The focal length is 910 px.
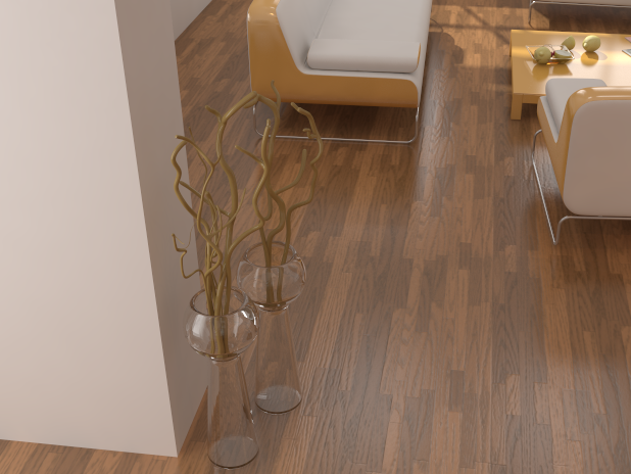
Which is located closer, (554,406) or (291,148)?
(554,406)

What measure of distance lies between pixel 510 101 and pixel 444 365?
89.6 inches

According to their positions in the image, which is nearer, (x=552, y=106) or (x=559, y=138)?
(x=559, y=138)

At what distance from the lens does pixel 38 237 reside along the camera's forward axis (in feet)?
7.71

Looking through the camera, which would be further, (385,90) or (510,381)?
(385,90)

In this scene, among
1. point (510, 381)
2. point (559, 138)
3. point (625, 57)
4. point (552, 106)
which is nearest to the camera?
point (510, 381)

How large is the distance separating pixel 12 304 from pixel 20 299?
0.03 m

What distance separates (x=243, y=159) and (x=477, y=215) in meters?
1.18

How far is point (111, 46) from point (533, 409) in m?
1.67

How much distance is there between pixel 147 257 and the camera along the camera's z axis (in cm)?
232

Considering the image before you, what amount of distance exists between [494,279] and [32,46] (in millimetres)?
1975

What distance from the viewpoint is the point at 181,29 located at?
5891mm

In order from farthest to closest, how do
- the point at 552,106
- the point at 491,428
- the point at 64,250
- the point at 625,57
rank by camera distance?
the point at 625,57, the point at 552,106, the point at 491,428, the point at 64,250

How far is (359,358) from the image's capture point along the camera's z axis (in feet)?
9.98

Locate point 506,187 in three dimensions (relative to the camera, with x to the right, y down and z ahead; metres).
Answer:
(0.86, -0.22, 4.03)

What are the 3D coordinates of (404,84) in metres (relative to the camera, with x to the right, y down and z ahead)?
(0.42, -0.72, 4.26)

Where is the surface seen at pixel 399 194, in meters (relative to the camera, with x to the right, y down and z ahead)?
(0.37, -0.19, 3.99)

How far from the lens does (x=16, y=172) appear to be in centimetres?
225

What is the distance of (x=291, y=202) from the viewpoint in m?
3.96

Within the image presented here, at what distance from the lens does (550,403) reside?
282cm

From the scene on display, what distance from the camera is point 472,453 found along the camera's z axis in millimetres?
2655

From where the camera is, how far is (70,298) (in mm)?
2436

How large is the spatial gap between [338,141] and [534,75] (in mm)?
1163
